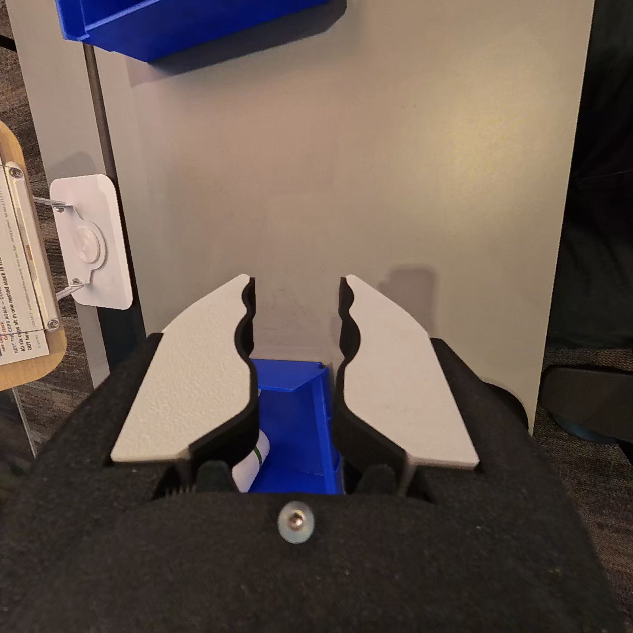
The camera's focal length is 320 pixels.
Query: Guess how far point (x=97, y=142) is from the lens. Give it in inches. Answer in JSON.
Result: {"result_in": 18.4}
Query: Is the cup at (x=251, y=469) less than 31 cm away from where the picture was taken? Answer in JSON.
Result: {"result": false}
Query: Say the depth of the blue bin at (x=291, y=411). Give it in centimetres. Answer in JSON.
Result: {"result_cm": 48.4}
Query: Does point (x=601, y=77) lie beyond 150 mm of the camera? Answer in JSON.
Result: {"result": true}
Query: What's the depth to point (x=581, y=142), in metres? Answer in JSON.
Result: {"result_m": 0.390}
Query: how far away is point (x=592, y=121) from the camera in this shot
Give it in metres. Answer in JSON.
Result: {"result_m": 0.377}
